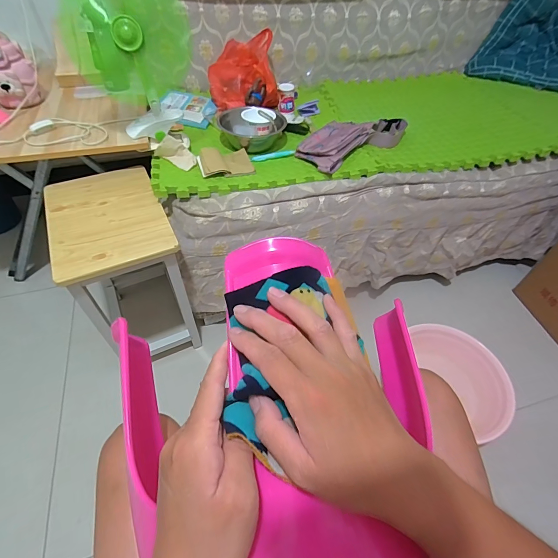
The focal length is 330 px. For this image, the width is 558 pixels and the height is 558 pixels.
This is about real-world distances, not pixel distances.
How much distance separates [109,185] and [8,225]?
0.907 meters

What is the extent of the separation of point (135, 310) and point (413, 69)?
1.470 metres

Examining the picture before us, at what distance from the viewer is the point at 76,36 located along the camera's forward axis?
1.044 metres

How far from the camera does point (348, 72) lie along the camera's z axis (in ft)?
4.263

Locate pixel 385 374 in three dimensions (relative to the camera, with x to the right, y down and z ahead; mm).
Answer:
(156, 141, 486)

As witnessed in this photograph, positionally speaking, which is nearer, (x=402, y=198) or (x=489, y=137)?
(x=402, y=198)

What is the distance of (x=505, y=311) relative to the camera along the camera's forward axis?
1.193 m

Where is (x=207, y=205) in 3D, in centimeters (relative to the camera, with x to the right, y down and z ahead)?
(-16.6, -17.2, 76.5)

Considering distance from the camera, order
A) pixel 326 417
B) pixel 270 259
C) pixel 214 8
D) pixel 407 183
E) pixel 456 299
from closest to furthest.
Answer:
pixel 326 417 → pixel 270 259 → pixel 407 183 → pixel 214 8 → pixel 456 299

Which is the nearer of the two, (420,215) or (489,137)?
(420,215)

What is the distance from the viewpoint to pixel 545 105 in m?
1.226

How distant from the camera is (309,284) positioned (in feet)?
0.869

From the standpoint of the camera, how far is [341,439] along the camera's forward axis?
7.46 inches

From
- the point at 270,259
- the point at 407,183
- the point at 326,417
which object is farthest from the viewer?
the point at 407,183

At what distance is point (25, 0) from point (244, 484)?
5.212ft

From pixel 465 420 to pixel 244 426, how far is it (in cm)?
38.9

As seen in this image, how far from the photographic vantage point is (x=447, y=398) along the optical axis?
18.49 inches

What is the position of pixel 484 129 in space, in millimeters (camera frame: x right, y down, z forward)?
(687, -500, 1102)

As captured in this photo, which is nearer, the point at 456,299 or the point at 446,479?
the point at 446,479

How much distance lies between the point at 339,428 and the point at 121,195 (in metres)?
0.781

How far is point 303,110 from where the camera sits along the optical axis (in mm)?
1101

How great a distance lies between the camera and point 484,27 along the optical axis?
4.610ft

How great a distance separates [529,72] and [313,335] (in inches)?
69.95
